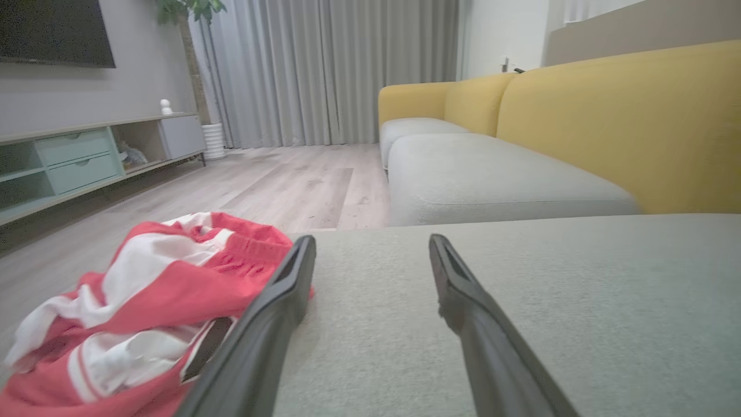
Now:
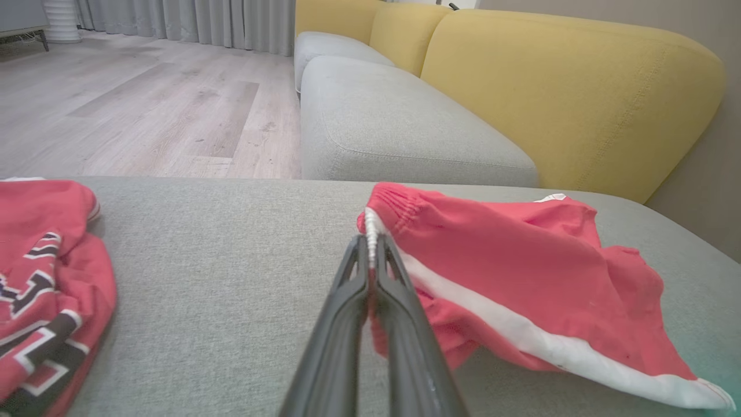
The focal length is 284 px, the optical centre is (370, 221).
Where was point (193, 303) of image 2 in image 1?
[334, 296]
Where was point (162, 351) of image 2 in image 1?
[320, 320]
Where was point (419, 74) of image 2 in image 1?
[494, 134]
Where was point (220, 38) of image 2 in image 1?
[322, 139]
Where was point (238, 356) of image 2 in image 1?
[367, 324]
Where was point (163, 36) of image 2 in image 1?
[280, 144]
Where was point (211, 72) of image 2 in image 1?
[316, 165]
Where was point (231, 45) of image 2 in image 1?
[330, 143]
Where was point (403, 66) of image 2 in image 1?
[477, 130]
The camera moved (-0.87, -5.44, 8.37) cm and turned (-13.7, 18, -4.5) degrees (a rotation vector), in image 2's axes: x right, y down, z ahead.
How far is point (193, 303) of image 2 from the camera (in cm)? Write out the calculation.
Match in image 1: (334, 296)
Lens distortion: small
Without the rotation = (334, 296) rotated by (13.7, -18, 4.5) degrees = (235, 223)
Parallax in y = 223 − 303 = -80 px
Pixels from centre = 223 − 221 = 2 px
Depth = (focal length × move down − pixels from centre × move ahead) ÷ parallax = (284 × (-5.44) − 2 × 8.37) ÷ (-80) = (-1544.96 − 16.74) ÷ (-80) = -1561.7 ÷ (-80) = 19.5 cm
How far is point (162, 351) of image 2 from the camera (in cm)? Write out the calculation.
Match in image 1: (320, 320)
Lens distortion: small
Without the rotation = (320, 320) rotated by (13.7, -18, 4.5) degrees = (219, 247)
Parallax in y = 247 − 351 = -104 px
Pixels from centre = 247 − 221 = 26 px
Depth = (focal length × move down − pixels from centre × move ahead) ÷ parallax = (284 × (-5.44) − 26 × 8.37) ÷ (-104) = (-1544.96 − 217.62) ÷ (-104) = -1762.58 ÷ (-104) = 16.9 cm
